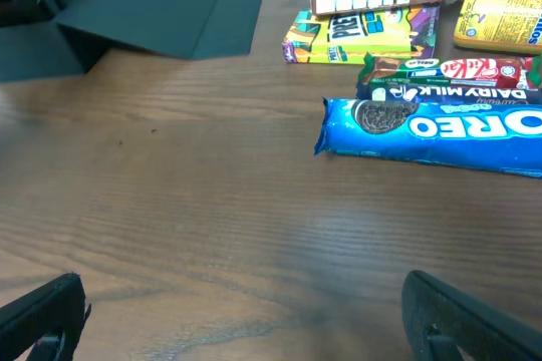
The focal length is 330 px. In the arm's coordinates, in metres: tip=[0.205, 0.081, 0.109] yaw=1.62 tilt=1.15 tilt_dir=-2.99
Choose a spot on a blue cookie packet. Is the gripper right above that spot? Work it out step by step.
Blue cookie packet: pixel (500, 138)
Where the gripper would land: below the picture
Gap right in the picture ≈ 0.156 m
Gap up in the picture ≈ 0.124 m
Picture right, in the arm's axes = (cos(yaw), sin(yaw)) = (cos(1.62), sin(1.62)) = (-0.049, 0.999)
Picture up, in the arm's axes = (-sin(yaw), cos(yaw)) = (-0.999, -0.049)
Move = gap right × picture right + gap up × picture up = 0.156 × (-0.049, 0.999) + 0.124 × (-0.999, -0.049) = (-0.132, 0.150) m
Target = tip + move = (0.205, 0.081) + (-0.132, 0.150) = (0.073, 0.231) m
Distance to move = √((-0.132)² + 0.150²) = 0.200 m
Lined up (within 0.02 m)? 0.200 ≥ 0.02, so no
